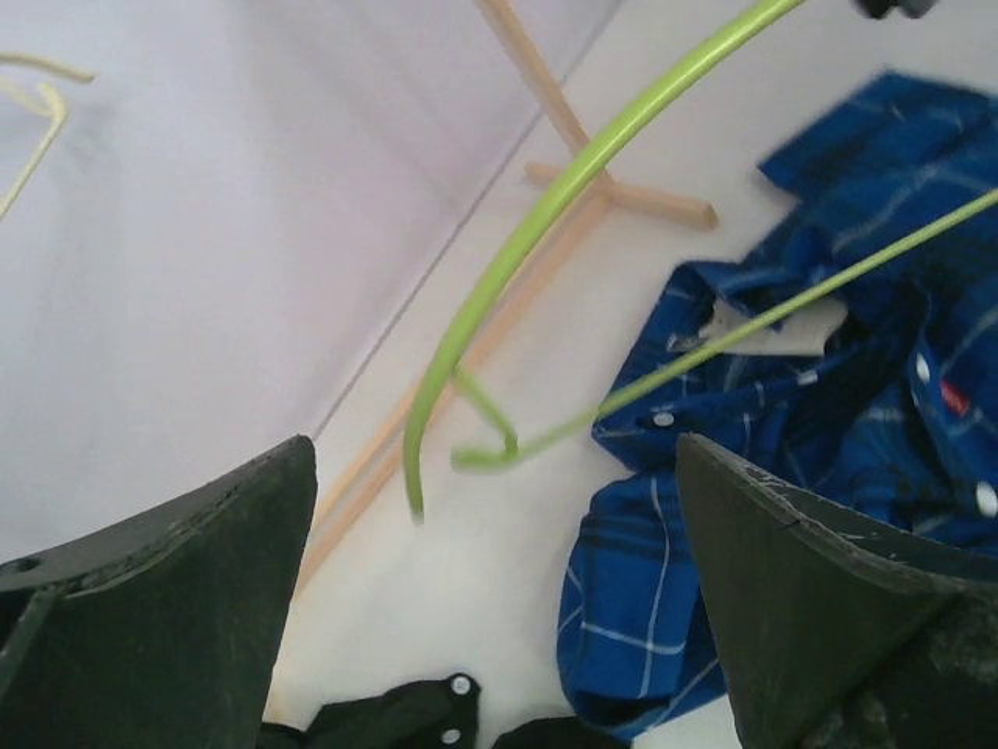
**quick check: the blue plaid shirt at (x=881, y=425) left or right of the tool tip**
right

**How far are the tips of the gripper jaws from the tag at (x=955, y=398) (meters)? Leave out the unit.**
0.298

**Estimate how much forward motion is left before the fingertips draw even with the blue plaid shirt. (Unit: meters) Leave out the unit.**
0.092

